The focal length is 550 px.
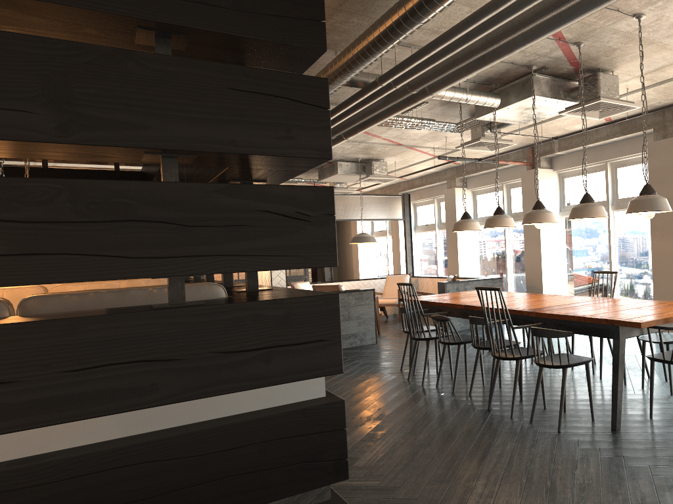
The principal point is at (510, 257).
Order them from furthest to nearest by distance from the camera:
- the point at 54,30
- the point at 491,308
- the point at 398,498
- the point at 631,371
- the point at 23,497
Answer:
1. the point at 631,371
2. the point at 491,308
3. the point at 398,498
4. the point at 54,30
5. the point at 23,497

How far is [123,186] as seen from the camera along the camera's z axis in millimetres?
1593

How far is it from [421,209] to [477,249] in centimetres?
273

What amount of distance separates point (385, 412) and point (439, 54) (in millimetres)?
2898

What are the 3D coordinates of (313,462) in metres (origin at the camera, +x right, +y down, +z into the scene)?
(-0.68, 0.72, 1.91)

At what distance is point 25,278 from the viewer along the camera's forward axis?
1.46m

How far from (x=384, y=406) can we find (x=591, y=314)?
2005 mm

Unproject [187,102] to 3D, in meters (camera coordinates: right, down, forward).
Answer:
(-1.00, -0.48, 1.69)

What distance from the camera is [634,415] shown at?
4.20 m

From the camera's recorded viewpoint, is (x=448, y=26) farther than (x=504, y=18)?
Yes

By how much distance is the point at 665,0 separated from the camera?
403 centimetres

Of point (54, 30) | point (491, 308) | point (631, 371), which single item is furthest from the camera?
point (631, 371)

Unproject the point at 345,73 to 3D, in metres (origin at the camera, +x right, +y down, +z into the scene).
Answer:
(-1.32, -1.48, 4.38)

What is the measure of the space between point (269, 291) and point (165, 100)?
915mm

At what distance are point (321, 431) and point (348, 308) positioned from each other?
20.5ft

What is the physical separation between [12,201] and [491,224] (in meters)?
4.46

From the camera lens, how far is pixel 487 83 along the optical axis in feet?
19.1

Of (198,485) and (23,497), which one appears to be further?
(198,485)

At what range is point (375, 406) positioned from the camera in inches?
189

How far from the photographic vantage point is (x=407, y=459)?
3525mm

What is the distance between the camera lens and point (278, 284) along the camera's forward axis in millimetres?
8477

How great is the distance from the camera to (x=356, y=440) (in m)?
3.95

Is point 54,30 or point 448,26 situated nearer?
point 54,30
